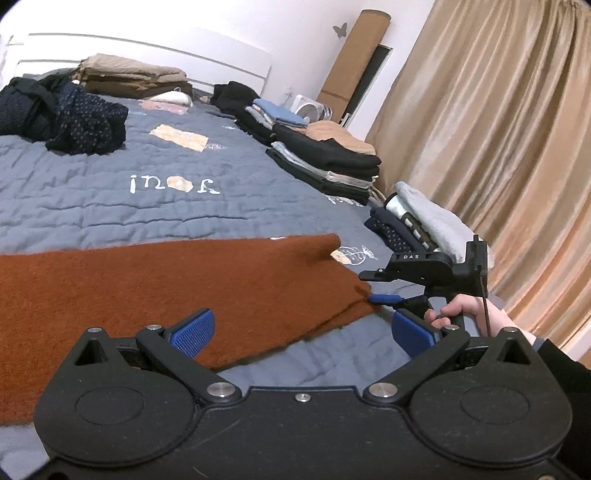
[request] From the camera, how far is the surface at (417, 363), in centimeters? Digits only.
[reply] 7.0
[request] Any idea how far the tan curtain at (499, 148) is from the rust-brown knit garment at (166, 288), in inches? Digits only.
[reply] 62.6
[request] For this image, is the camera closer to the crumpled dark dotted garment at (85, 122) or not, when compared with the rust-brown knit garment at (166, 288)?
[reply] Nope.
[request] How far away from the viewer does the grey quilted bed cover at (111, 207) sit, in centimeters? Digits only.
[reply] 34.5
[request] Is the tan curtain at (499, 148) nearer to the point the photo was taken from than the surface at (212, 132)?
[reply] Nope.
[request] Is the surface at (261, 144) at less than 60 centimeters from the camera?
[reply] Nope.
